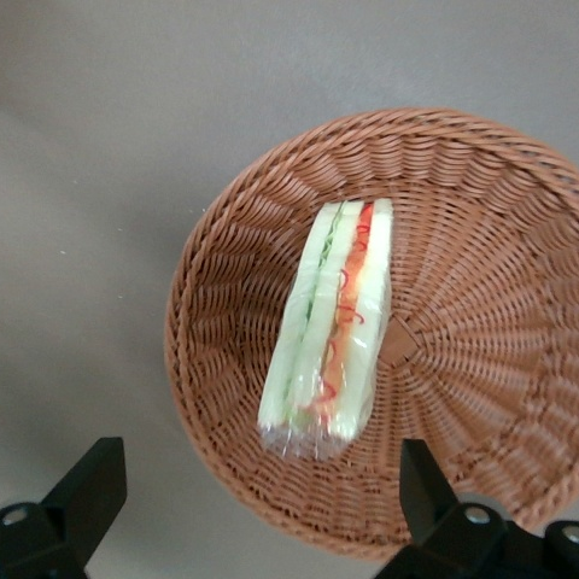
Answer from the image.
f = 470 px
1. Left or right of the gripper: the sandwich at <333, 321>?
right
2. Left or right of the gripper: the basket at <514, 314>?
right
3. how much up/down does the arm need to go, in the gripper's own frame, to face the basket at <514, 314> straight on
1.4cm up
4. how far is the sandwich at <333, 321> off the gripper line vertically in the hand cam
2.5cm up
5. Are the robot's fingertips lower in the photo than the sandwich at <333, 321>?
yes
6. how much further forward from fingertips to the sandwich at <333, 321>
about 8.6cm
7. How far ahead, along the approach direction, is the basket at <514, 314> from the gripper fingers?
about 15.6cm
